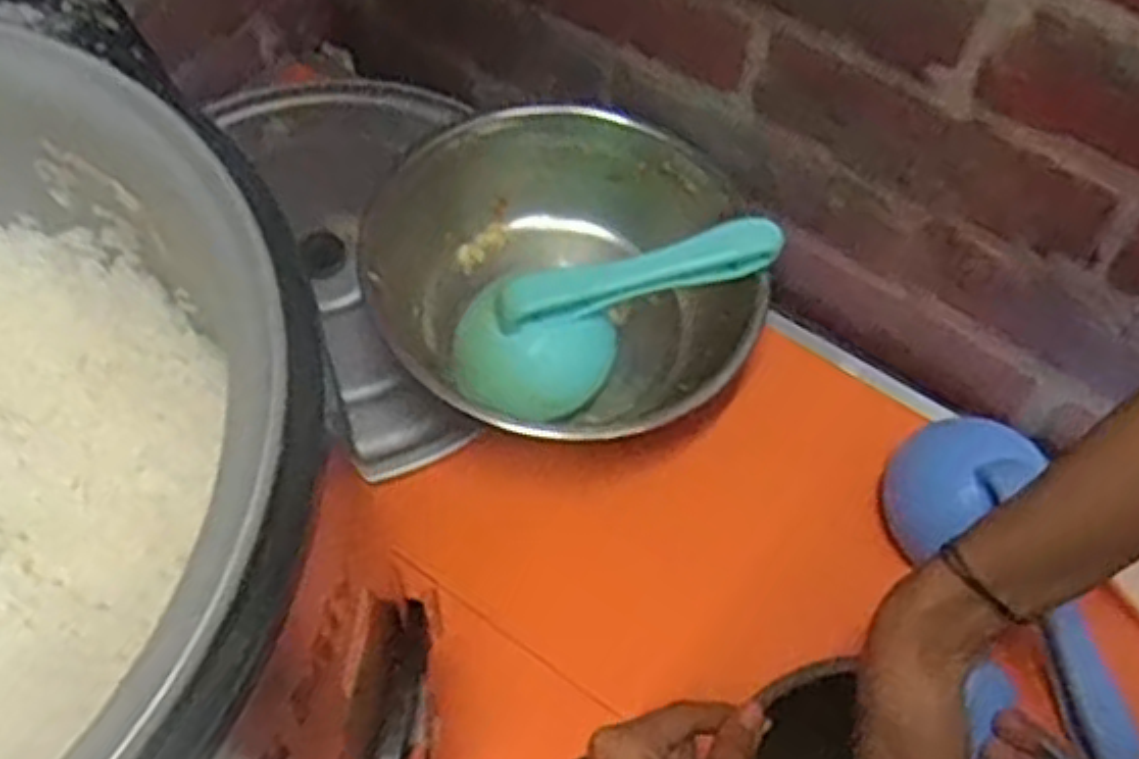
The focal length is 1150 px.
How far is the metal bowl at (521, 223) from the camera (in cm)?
70.5
